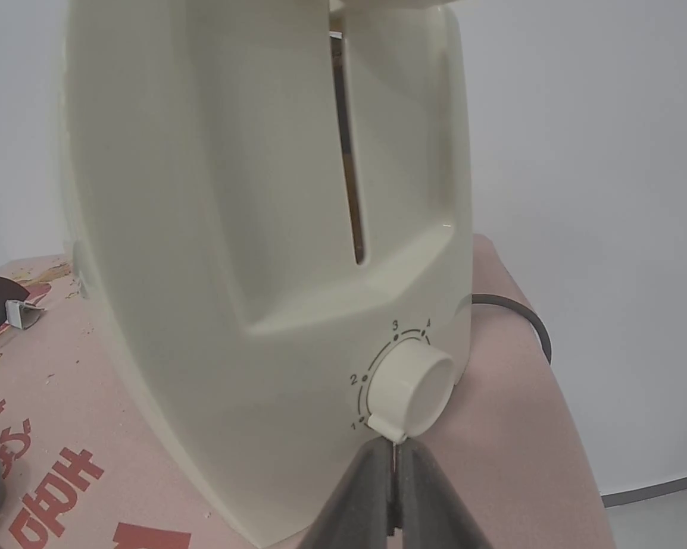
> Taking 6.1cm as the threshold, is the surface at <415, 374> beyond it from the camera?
yep
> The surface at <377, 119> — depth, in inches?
3.5in
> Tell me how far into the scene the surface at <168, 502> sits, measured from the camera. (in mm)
98mm
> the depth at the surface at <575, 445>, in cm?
9.7cm
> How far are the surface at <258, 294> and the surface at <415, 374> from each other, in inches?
1.9in
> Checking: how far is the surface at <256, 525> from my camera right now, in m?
0.075m
